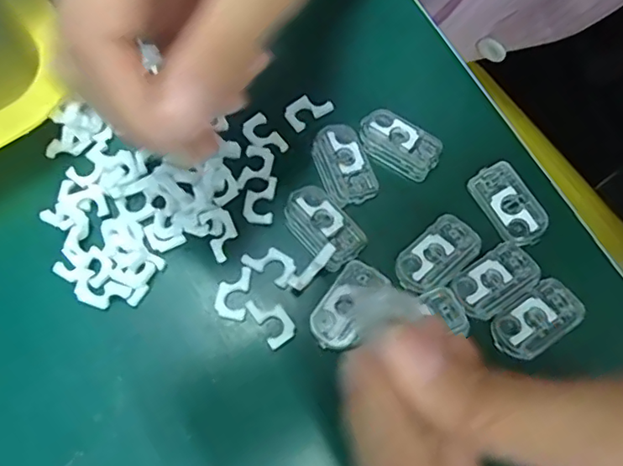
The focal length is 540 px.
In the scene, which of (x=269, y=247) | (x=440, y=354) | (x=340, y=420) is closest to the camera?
(x=440, y=354)

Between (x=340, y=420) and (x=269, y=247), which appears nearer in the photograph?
(x=340, y=420)

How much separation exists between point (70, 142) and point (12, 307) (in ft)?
0.24

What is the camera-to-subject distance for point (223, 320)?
0.22 metres

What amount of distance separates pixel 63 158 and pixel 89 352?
0.09m

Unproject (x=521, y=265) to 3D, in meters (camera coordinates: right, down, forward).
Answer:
(0.087, 0.013, 0.224)

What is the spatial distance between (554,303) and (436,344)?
0.390 ft

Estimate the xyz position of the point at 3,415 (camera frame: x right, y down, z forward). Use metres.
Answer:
(-0.115, 0.068, 0.201)

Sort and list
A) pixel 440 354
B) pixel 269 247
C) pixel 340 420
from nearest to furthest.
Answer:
pixel 440 354 → pixel 340 420 → pixel 269 247

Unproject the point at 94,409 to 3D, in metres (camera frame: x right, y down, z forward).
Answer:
(-0.082, 0.067, 0.205)

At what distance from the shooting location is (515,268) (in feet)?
0.73

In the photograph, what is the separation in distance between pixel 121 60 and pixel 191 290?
10.7 centimetres

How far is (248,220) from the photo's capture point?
229 mm

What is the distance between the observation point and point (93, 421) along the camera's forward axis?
0.668 ft

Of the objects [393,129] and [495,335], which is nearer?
[495,335]

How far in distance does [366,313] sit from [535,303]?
69 millimetres

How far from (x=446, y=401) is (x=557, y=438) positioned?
0.073 ft

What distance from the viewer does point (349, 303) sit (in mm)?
217

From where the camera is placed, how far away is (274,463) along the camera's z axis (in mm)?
201

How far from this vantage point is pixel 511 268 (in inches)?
8.82

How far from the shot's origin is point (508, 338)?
0.21 metres

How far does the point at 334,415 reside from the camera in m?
0.20
